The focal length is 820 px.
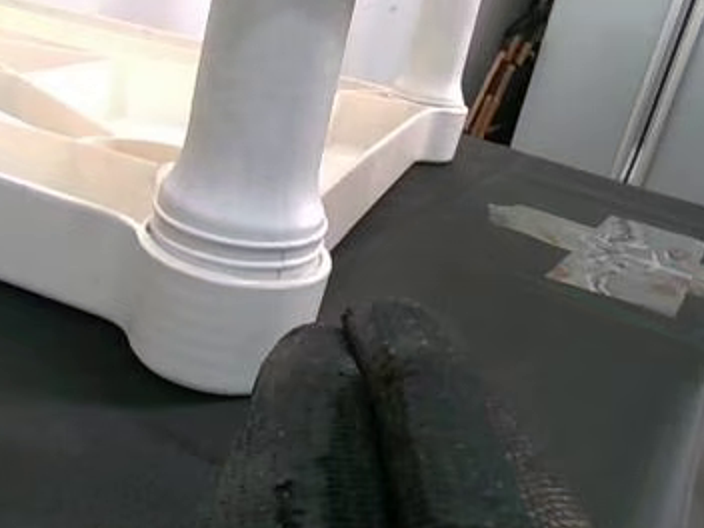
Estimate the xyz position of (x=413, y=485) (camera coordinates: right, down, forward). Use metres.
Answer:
(0.005, 0.017, 0.064)

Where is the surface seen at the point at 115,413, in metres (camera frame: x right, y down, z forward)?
(-0.070, 0.044, 0.236)

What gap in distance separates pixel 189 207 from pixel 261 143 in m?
0.03

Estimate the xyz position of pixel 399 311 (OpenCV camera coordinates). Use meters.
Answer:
(0.005, 0.005, 0.091)

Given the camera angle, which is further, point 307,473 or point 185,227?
point 185,227

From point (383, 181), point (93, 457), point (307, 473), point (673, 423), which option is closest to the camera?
point (307, 473)

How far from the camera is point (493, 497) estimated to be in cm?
6.2

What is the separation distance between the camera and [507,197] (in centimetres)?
56.3

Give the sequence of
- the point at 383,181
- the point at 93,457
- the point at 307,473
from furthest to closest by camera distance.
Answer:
the point at 383,181
the point at 93,457
the point at 307,473

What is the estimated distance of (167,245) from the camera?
0.24 meters

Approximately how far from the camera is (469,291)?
39.8cm

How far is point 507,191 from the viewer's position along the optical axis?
573mm

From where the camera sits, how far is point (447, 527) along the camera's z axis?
6.1cm

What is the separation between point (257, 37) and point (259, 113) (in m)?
0.02

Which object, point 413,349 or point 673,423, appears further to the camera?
point 673,423

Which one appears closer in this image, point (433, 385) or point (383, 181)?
point (433, 385)

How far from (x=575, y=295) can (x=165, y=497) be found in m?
0.27

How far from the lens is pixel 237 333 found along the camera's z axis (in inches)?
9.63

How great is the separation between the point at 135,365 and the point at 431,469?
0.690 feet

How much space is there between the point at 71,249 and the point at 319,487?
0.22 metres

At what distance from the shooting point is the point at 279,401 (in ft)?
0.24

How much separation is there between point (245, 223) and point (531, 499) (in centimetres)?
18.2

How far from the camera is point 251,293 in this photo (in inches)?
9.45
